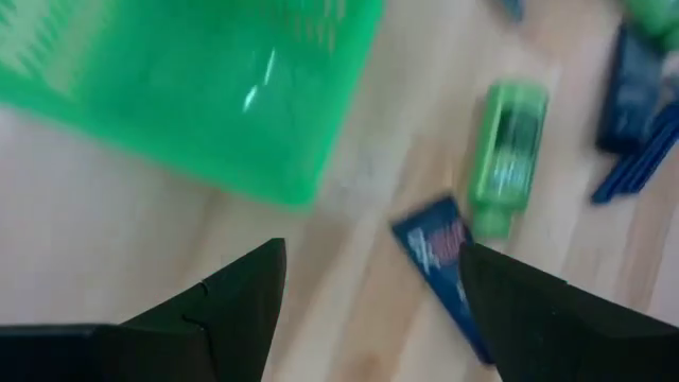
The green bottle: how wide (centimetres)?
3.6 centimeters
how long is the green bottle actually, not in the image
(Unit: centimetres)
9.9 centimeters
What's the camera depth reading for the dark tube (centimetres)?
20.8 centimeters
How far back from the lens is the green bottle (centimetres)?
20.4 centimeters
